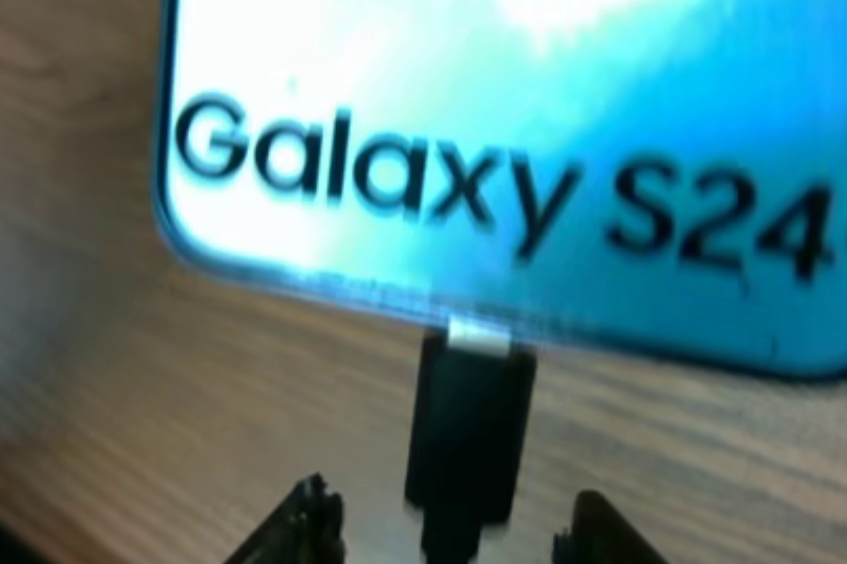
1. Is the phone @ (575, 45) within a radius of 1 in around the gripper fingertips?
no
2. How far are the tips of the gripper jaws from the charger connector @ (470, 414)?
2.9 cm
